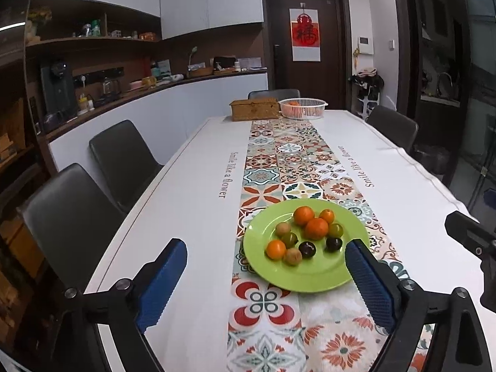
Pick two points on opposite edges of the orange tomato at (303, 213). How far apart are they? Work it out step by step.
Real size ≈ 3.9 cm
Opposite edges: (294, 221), (311, 208)
Apparent size = √((311 - 294)² + (221 - 208)²) = 21 px
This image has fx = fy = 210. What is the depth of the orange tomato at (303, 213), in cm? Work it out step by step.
Depth = focal length · real size / apparent size = 210 · 3.9 / 21 = 39.0 cm
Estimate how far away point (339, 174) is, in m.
0.563
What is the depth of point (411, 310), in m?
0.052
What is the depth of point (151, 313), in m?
0.066
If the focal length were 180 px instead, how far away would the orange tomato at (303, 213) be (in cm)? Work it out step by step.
Depth = focal length · real size / apparent size = 180 · 3.9 / 21 = 33.4 cm
